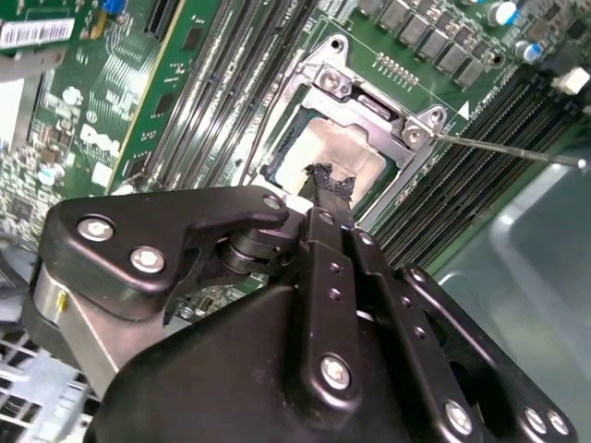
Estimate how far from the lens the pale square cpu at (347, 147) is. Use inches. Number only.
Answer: 6.7
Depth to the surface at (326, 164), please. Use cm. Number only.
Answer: 17.4
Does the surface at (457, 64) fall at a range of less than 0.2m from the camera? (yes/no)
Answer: Yes
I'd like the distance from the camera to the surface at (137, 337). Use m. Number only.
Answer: 0.068
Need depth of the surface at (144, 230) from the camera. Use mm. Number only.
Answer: 77
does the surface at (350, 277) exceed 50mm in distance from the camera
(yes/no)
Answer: Yes
